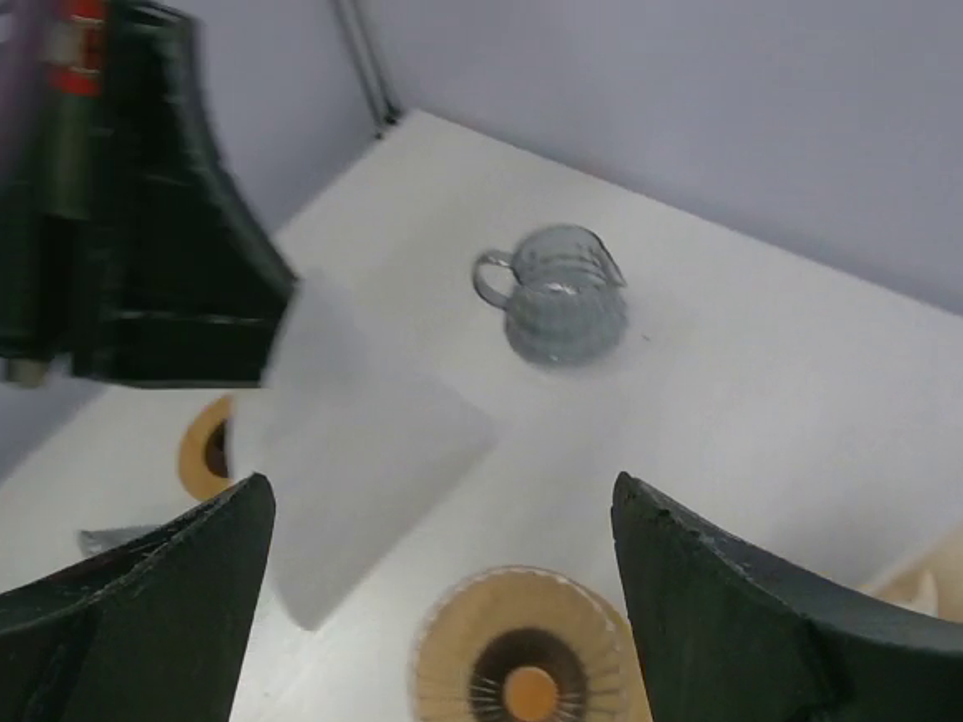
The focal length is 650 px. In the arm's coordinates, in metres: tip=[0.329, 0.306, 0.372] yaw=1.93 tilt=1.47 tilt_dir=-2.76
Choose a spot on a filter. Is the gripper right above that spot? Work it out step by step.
Filter: at (528, 696)
Spot straight below the gripper: (530, 685)
Error right in the image ≈ -0.001 m
Error up in the image ≈ -0.005 m
Image right, in the arm's axes = (cos(yaw), sin(yaw)) = (cos(1.93), sin(1.93)) = (-0.352, 0.936)
Image up, in the arm's axes = (-sin(yaw), cos(yaw)) = (-0.936, -0.352)
Move = error right * image right + error up * image up = -0.001 * (-0.352, 0.936) + (-0.005) * (-0.936, -0.352) = (0.005, 0.001) m
Target = tip + move = (0.329, 0.306) + (0.005, 0.001) = (0.334, 0.307) m
Length of the move = sqrt(0.005^2 + 0.001^2) = 0.005 m
Lined up (within 0.02 m)? 0.005 < 0.02, so yes
